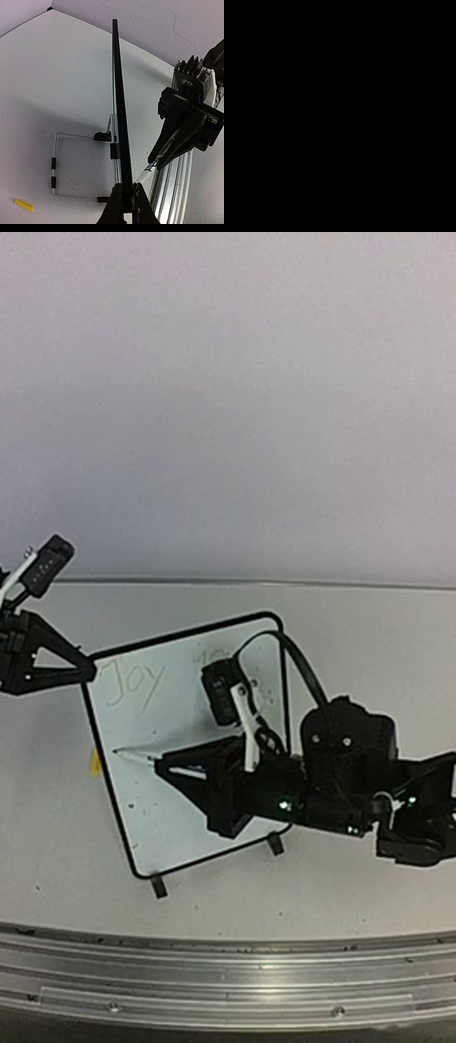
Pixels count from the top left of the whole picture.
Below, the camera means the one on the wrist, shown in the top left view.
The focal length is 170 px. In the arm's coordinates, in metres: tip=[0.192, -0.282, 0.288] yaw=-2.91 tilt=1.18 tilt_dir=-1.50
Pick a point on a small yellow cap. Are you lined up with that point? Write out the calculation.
Small yellow cap: pixel (23, 205)
Going straight down, the gripper lands at: (82, 209)
Gap right in the image ≈ -0.128 m
Gap up in the image ≈ -0.018 m (measured parallel to the ground, though from here the point appears above the landing spot)
Image right, in the arm's axes = (cos(yaw), sin(yaw)) = (cos(-2.91), sin(-2.91)) = (-0.973, -0.230)
Image up, in the arm's axes = (-sin(yaw), cos(yaw)) = (0.230, -0.973)
Move = gap right * image right + gap up * image up = -0.128 * (-0.973, -0.230) + (-0.018) * (0.230, -0.973) = (0.120, 0.047) m
New position = tip + move = (0.192, -0.282) + (0.120, 0.047) = (0.312, -0.235) m
Length of the move = sqrt(0.120^2 + 0.047^2) = 0.129 m
Lined up (within 0.02 m)? 0.129 >= 0.02, so no
